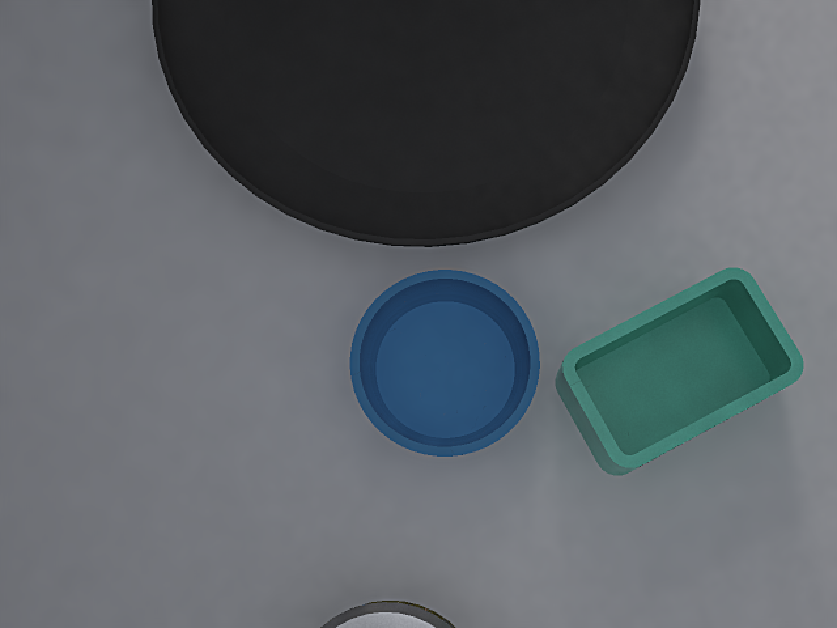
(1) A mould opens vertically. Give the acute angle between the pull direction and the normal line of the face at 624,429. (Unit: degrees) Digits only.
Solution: 0
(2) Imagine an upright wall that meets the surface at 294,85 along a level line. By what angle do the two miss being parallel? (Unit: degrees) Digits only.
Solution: 90
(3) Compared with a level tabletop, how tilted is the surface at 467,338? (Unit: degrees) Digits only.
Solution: 0
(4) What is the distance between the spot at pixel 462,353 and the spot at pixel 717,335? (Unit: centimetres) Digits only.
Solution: 12.0
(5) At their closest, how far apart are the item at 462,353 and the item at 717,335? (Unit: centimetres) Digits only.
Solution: 0.9
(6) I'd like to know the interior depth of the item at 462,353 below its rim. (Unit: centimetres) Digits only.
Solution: 1.9
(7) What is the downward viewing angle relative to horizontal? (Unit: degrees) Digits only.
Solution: 77
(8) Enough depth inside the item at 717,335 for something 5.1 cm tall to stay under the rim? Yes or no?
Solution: No
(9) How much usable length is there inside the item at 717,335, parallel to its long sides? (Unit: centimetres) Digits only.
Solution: 8.5
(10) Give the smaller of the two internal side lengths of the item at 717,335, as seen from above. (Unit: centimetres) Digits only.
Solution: 4.7
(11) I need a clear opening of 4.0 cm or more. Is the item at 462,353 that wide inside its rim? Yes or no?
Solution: Yes
